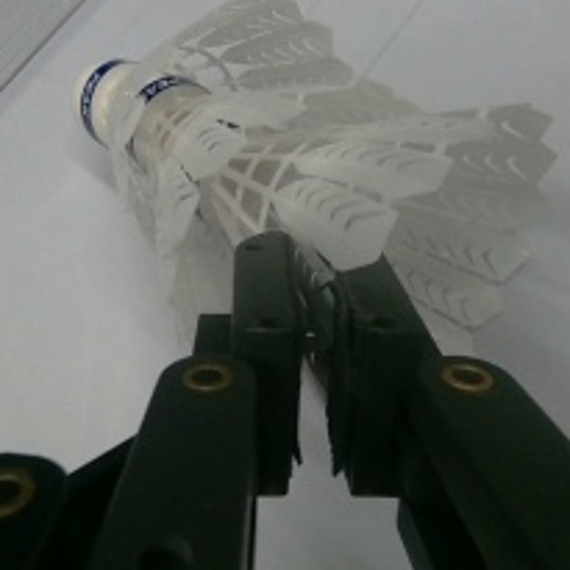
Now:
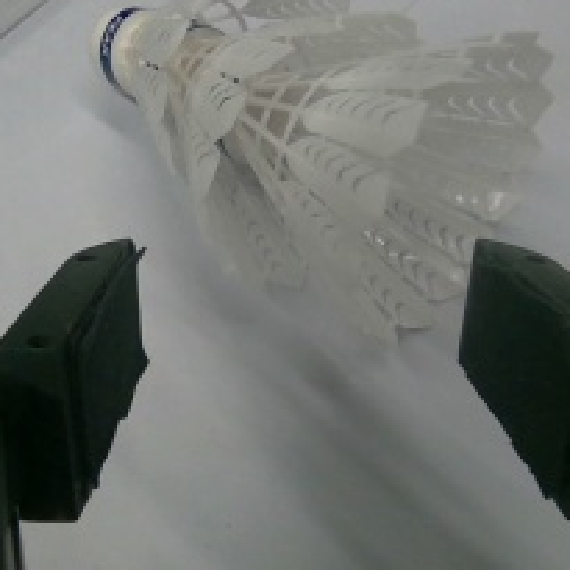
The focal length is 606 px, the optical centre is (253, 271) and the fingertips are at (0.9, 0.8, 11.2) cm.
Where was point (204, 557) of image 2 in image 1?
out of view
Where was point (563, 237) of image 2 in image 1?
out of view
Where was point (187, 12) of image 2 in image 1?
[166, 64]
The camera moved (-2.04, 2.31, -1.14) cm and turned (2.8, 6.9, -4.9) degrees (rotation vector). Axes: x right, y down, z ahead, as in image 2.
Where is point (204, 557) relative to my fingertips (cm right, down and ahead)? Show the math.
Match in image 1: out of view, so can't triangulate
Depth by eye ≈ 12.4 cm
Right of the camera = (x - centre x) * depth / focal length = (204 - 253) * 12.4 / 606 = -1.0 cm
Down from the camera = (y - centre y) * depth / focal length = (557 - 271) * 12.4 / 606 = 5.9 cm
Offset = (right, down, depth) - fingertips = (-1.0, 5.9, 12.4) - (0.9, 0.8, 11.2) = (-1.9, 5.1, 1.2) cm
If I closed now, would that point be between the fingertips? no
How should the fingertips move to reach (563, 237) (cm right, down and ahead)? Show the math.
Match in image 1: out of view, so can't triangulate
Depth by eye ≈ 14.3 cm
Right of the camera = (x - centre x) * depth / focal length = (563 - 253) * 14.3 / 606 = 7.3 cm
Down from the camera = (y - centre y) * depth / focal length = (237 - 271) * 14.3 / 606 = -0.8 cm
Offset = (right, down, depth) - fingertips = (7.3, -0.8, 14.3) - (0.9, 0.8, 11.2) = (6.4, -1.6, 3.1) cm
If I closed now, would that point be between the fingertips? no
